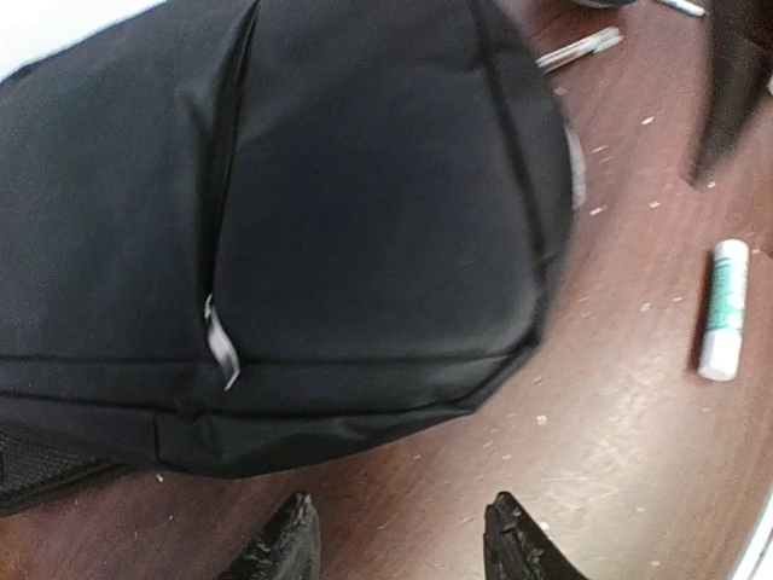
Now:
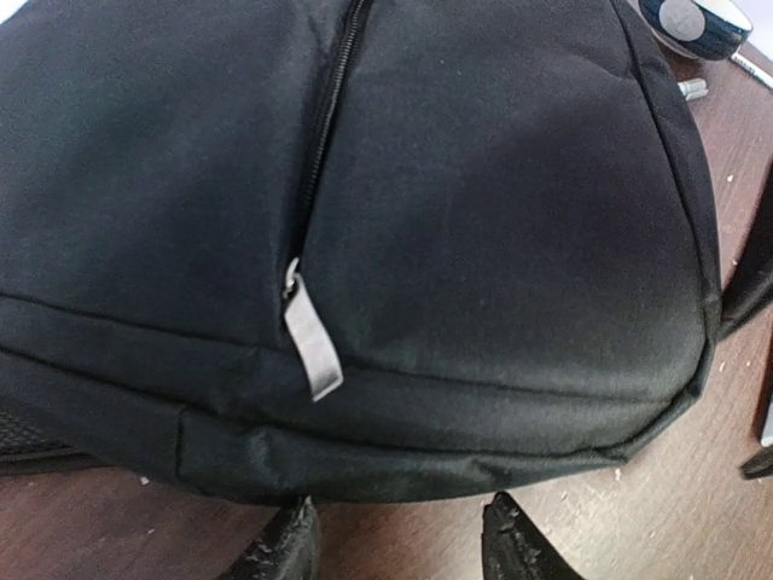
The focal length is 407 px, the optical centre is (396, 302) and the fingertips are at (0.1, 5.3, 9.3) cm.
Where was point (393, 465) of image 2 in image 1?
[290, 430]
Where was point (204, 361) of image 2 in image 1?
[164, 377]
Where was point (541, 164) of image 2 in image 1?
[383, 177]
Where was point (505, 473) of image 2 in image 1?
[372, 428]
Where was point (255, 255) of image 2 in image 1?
[183, 298]
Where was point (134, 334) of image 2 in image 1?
[117, 368]
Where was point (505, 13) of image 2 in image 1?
[360, 46]
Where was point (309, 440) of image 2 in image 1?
[233, 419]
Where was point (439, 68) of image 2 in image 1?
[304, 118]
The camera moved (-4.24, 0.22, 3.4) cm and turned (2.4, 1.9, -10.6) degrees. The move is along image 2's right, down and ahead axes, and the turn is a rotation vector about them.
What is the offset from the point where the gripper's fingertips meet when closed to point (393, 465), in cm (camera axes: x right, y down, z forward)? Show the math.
In image 1: (290, 430)
Lens distortion: small
Corrected for the turn = (290, 430) rotated by (-2.4, -1.9, 10.6) degrees = (250, 427)
Disparity in x = 250 − 393 = -143 px
Pixels from centre = 250 − 396 = -146 px
Depth = (focal length × move right − pixels from centre × move ahead) / disparity = (407 × (-4.24) − (-146) × 3.4) / (-143) = (-1725.68 − (-496.4)) / (-143) = -1229.28 / (-143) = 8.6 cm
Right of the camera ≈ -0.1 cm
Down from the camera ≈ 3.7 cm
From the fingertips = (right, down, depth) − fingertips = (-0.1, 3.7, 8.6) − (0.1, 5.3, 9.3) = (-0.2, -1.6, -0.7) cm
Would the fingertips close on that exact spot? maybe
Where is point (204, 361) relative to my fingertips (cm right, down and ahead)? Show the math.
In image 1: (164, 377)
Lens distortion: too large to triangulate
Depth by eye ≈ 8.5 cm
Right of the camera ≈ -4.4 cm
Down from the camera ≈ 1.4 cm
From the fingertips = (right, down, depth) − fingertips = (-4.4, 1.4, 8.5) − (0.1, 5.3, 9.3) = (-4.5, -3.9, -0.8) cm
Would the fingertips close on that exact spot? no
